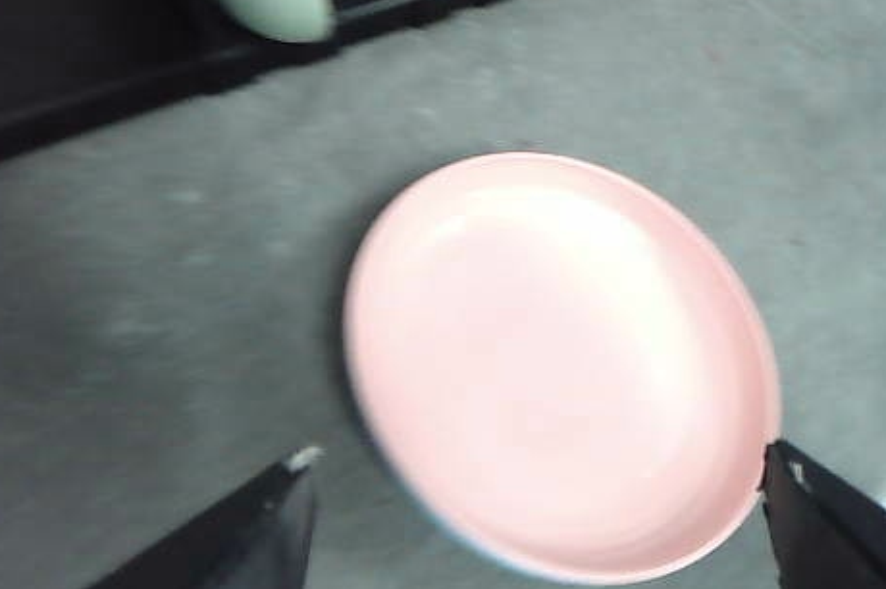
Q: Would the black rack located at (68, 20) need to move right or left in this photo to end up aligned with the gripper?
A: Right
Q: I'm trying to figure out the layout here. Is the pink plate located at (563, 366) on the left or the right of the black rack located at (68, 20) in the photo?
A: Right
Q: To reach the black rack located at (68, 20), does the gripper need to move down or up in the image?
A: Up
